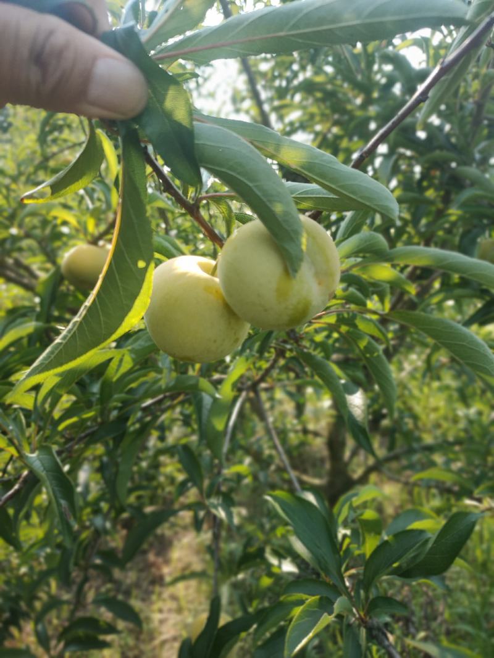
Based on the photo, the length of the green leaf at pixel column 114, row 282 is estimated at 9.5 cm.
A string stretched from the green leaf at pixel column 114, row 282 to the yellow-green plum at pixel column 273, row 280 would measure 5.2 cm.
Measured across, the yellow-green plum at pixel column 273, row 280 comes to 4.1 cm.
